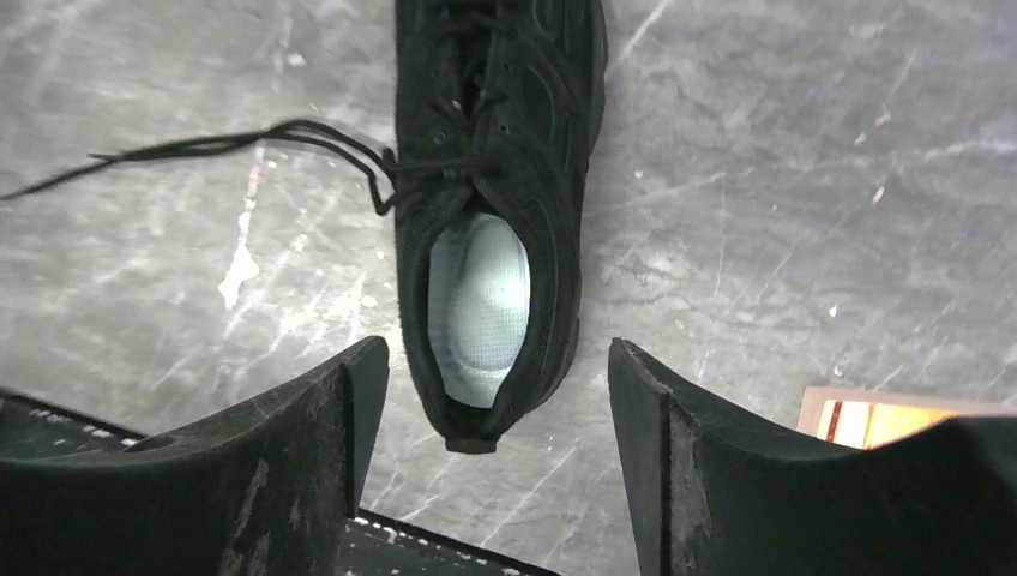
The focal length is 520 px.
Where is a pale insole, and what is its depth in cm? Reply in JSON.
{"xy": [477, 291], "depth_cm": 22.7}
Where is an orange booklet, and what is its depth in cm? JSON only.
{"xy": [859, 419], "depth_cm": 27.9}
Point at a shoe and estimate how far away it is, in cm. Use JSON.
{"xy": [503, 59], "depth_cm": 20.6}
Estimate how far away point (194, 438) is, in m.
0.081
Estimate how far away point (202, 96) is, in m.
0.297
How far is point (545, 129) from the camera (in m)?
0.209
